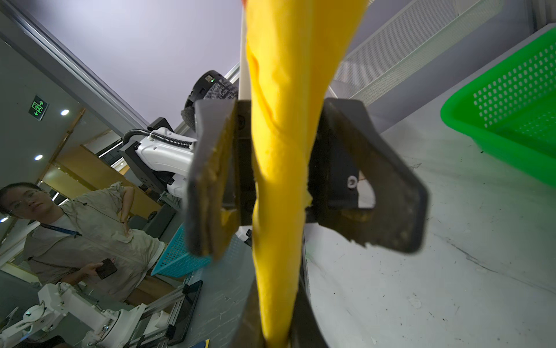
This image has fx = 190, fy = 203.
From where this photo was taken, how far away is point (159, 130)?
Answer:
~36.5 cm
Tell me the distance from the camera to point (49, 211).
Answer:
~111.7 cm
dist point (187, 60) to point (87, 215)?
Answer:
~127.2 cm
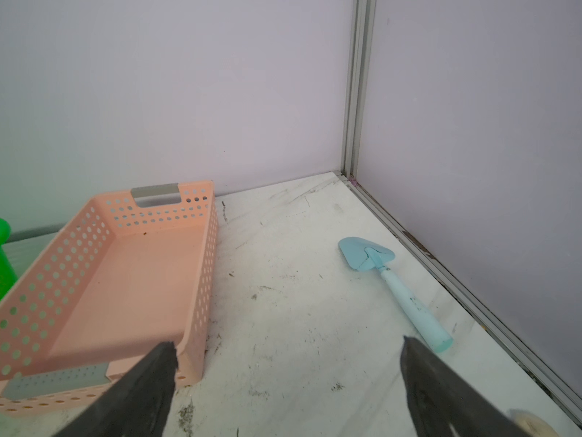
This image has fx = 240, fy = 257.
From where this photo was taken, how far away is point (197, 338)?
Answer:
~26.1 cm
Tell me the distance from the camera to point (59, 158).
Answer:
~43.7 cm
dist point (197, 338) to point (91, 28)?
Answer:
~45.7 cm
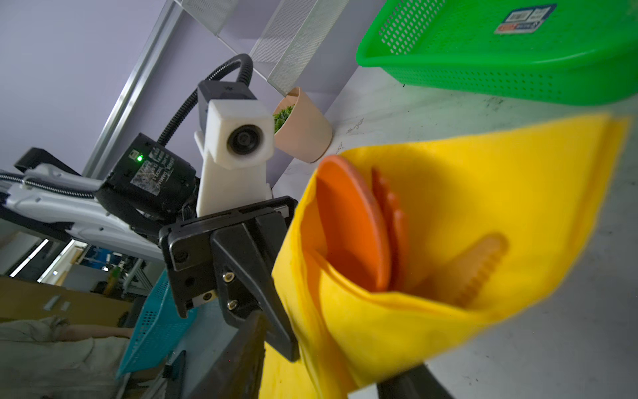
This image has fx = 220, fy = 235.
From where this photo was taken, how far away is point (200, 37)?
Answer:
~50.8 cm
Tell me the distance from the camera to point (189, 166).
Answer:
~21.3 cm
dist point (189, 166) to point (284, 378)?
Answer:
~18.2 cm
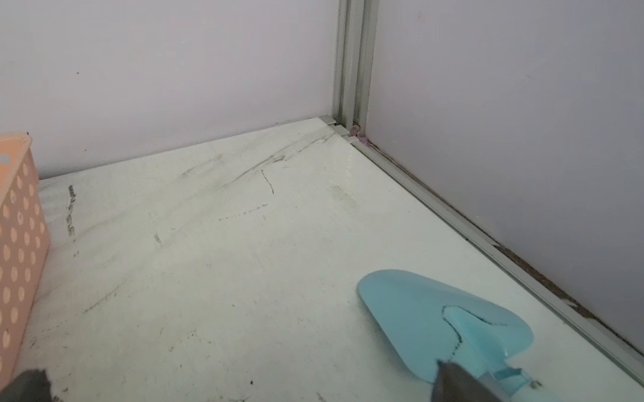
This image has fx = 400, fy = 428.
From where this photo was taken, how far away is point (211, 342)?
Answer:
~23.4 cm
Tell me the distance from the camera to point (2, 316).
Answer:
~18.4 cm
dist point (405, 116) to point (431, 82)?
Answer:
~5.3 cm
